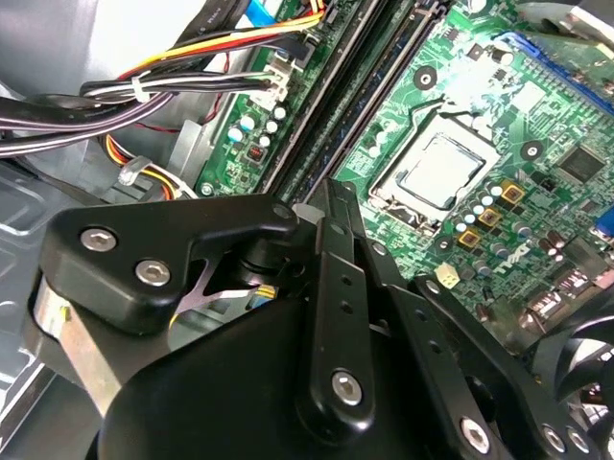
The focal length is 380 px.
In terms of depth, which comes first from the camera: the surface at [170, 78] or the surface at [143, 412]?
the surface at [143, 412]
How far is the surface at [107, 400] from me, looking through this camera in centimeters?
about 6.5 cm
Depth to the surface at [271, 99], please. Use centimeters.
about 18.2 cm
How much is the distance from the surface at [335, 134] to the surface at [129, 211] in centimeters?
about 13.9 cm
